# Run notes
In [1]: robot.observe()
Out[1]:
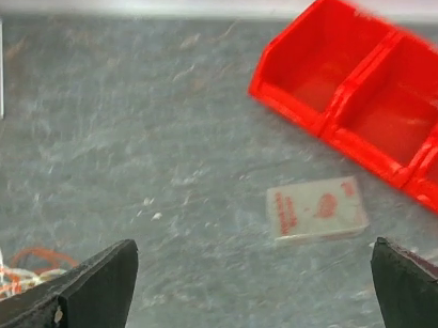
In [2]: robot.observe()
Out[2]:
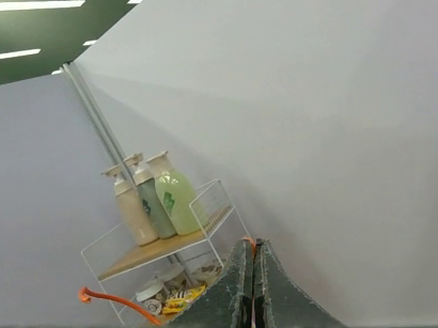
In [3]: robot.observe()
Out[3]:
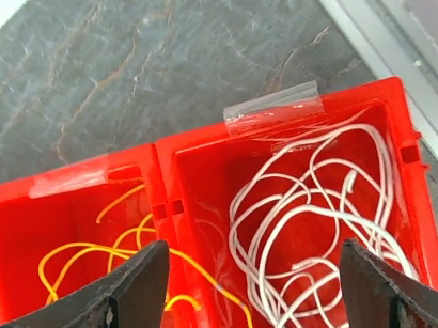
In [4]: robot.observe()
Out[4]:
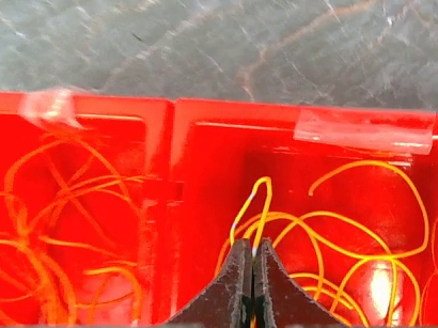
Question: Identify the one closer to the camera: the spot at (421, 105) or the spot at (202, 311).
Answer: The spot at (202, 311)

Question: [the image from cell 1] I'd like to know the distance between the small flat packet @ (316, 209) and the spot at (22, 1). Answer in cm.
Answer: 59.9 cm

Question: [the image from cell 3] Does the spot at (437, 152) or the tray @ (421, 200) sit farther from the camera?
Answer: The spot at (437, 152)

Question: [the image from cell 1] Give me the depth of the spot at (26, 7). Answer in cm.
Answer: 74.2 cm

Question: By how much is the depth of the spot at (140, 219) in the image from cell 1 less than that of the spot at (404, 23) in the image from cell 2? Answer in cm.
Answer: 19.3 cm

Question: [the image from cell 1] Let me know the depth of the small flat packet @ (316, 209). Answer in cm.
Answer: 48.1 cm

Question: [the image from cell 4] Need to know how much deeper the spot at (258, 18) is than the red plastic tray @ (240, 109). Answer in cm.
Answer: 8.2 cm

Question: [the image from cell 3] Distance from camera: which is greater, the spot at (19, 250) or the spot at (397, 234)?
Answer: The spot at (19, 250)

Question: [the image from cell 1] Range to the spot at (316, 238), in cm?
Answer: 48.9 cm

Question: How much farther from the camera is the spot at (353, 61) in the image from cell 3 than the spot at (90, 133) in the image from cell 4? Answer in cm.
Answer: 7.4 cm

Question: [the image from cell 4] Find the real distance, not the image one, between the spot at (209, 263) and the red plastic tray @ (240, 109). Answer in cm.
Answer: 7.0 cm

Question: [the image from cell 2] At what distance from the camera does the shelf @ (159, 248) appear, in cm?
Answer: 91.9 cm

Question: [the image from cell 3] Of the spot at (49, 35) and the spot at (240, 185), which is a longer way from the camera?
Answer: The spot at (49, 35)

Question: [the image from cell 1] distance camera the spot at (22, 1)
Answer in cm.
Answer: 74.0 cm

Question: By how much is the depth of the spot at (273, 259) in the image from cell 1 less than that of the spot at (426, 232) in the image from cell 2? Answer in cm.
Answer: 32.9 cm

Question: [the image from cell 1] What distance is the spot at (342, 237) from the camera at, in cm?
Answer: 48.8 cm

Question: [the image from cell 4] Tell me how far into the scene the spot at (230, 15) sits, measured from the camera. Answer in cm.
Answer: 24.1 cm

